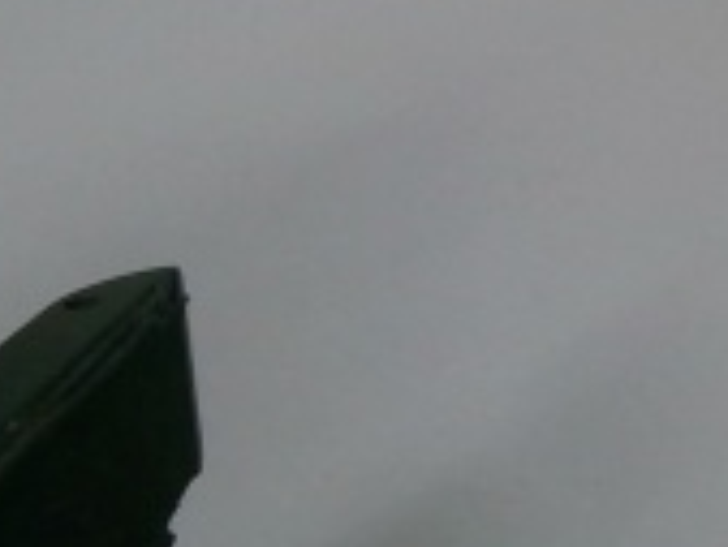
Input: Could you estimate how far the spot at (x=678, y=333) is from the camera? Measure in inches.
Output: The distance between the lens and the spot at (x=678, y=333) is 6.6 in.
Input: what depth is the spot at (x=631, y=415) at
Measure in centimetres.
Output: Looking through the camera, the spot at (x=631, y=415) is about 15.8 cm away.
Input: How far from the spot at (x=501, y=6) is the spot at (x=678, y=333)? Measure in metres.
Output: The real-world distance between the spot at (x=678, y=333) and the spot at (x=501, y=6) is approximately 0.099 m.
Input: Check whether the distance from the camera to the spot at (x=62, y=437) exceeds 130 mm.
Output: no
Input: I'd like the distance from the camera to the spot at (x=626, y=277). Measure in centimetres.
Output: The spot at (x=626, y=277) appears at a camera distance of 17.6 cm.
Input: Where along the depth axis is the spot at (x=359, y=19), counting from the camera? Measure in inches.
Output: Along the camera's viewing axis, the spot at (x=359, y=19) is 8.7 in out.
